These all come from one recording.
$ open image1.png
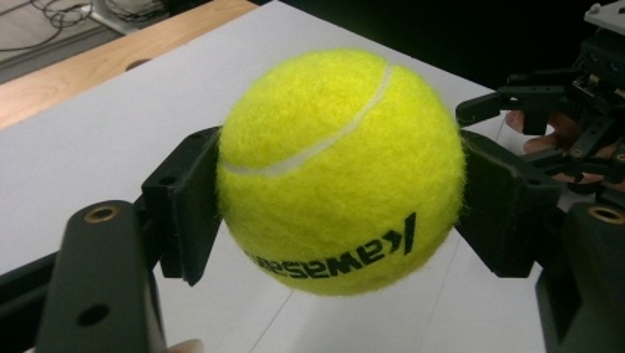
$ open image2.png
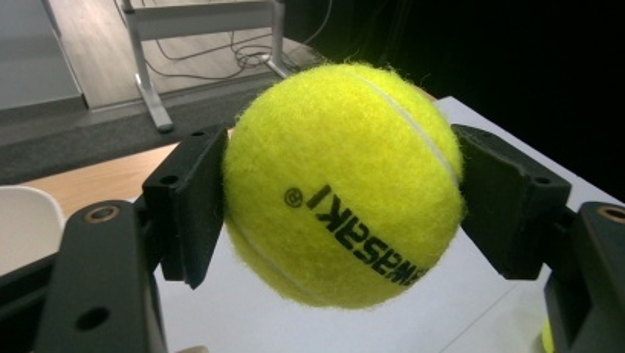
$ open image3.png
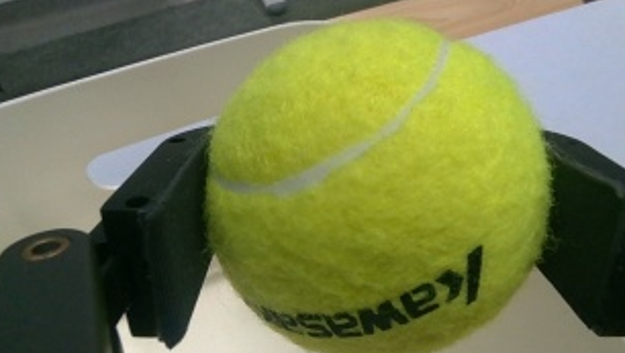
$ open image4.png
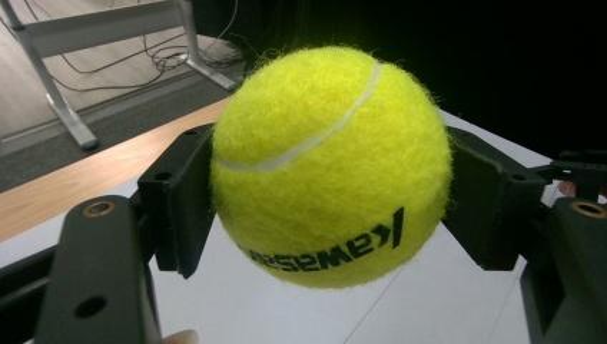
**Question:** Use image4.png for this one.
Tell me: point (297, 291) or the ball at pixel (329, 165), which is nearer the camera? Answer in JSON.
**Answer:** {"result": "ball at pixel (329, 165)"}

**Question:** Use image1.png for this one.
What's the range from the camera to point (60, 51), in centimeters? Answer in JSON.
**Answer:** {"result_cm": 149.1}

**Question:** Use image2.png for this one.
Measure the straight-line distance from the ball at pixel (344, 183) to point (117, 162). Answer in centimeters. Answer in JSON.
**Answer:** {"result_cm": 44.9}

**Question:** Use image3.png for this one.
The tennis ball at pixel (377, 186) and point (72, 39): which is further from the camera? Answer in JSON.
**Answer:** {"result": "point (72, 39)"}

